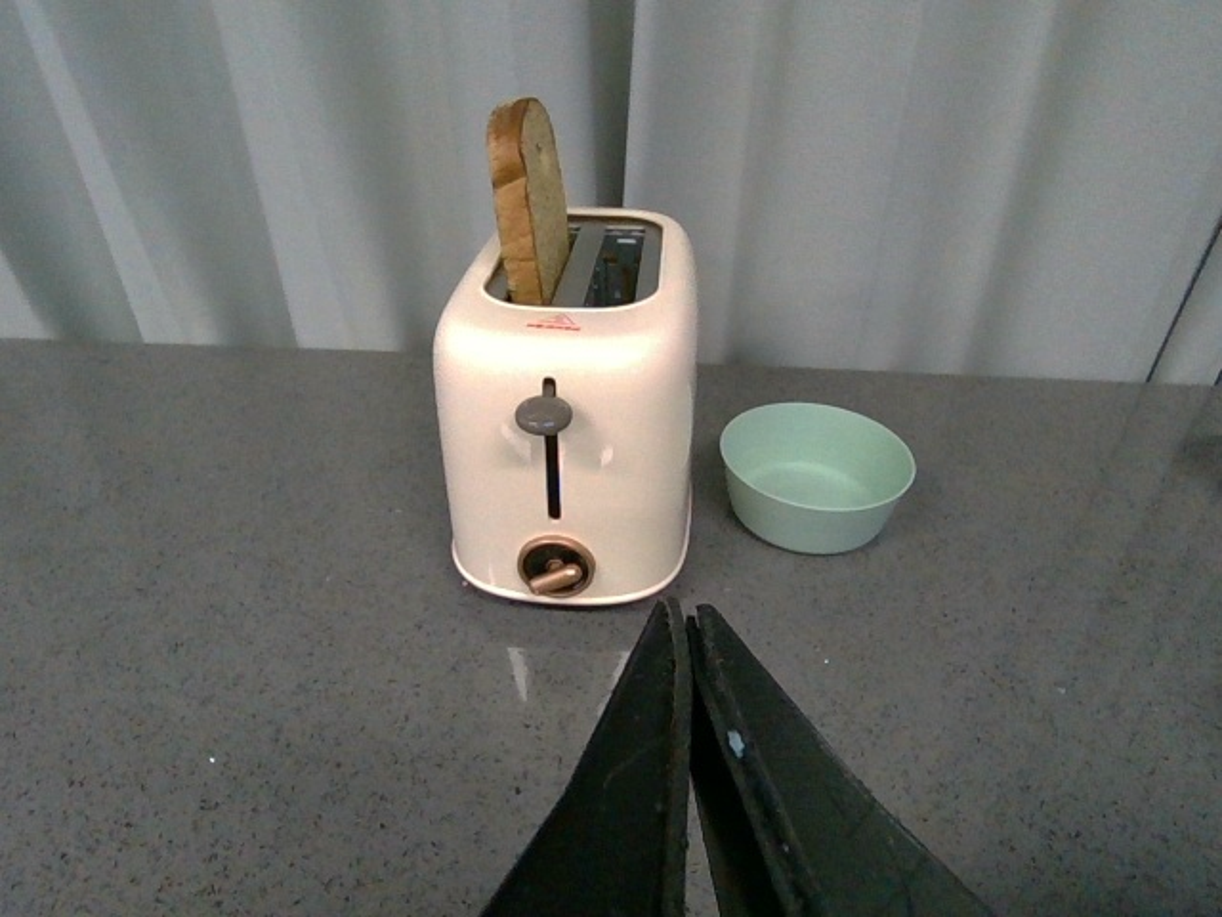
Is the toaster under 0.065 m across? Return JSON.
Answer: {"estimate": false}
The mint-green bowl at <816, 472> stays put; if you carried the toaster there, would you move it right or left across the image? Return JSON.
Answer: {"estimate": "right"}
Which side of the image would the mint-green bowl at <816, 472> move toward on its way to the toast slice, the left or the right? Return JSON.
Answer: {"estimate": "left"}
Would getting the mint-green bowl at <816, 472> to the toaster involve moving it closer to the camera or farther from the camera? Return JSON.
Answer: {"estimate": "closer"}
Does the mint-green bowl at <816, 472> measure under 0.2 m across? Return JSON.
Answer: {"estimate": true}
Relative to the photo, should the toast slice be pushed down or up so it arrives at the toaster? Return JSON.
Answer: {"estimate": "down"}
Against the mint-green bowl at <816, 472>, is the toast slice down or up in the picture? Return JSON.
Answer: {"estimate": "up"}
